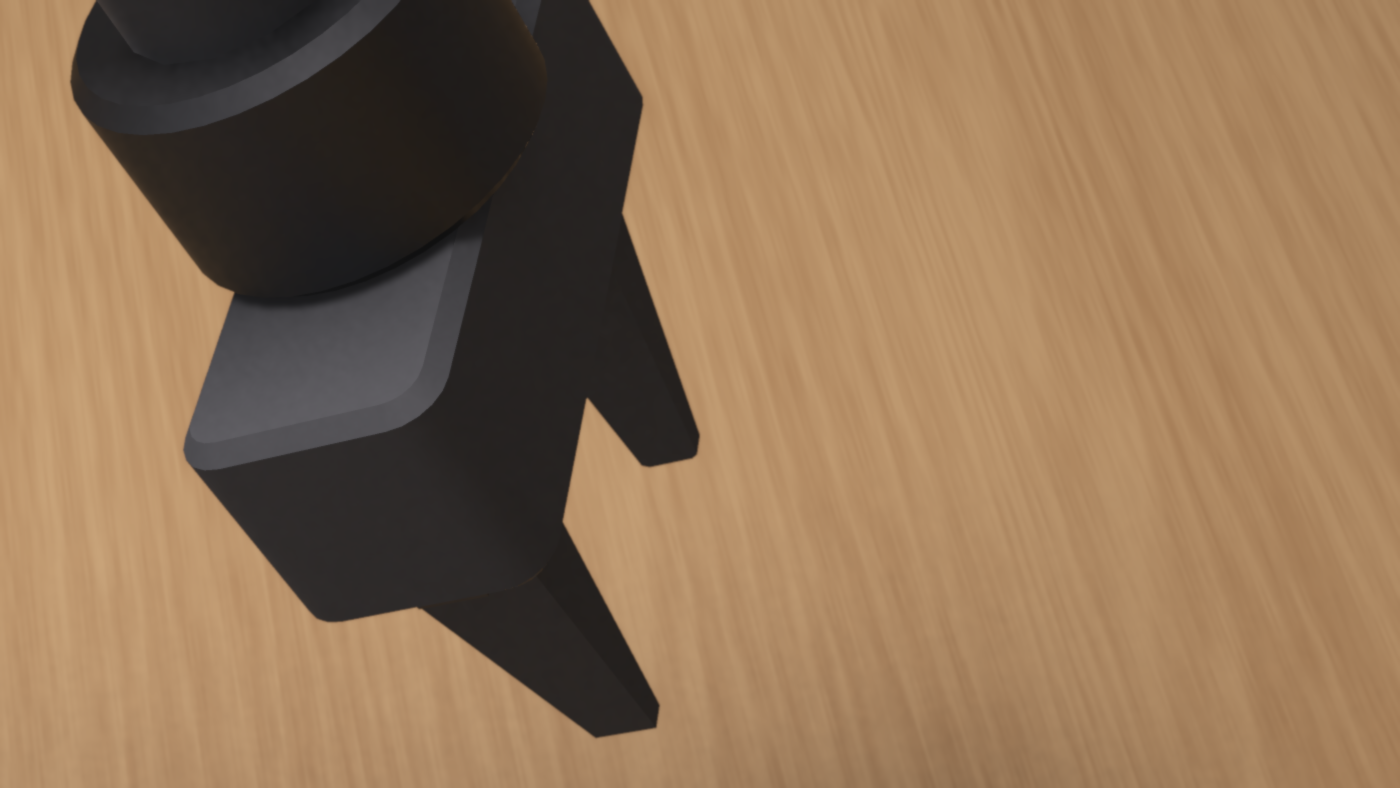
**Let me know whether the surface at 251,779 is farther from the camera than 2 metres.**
No

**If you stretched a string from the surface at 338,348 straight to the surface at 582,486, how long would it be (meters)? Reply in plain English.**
About 0.390 metres.

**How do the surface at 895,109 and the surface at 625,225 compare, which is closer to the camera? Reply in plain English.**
The nearer one is the surface at 625,225.

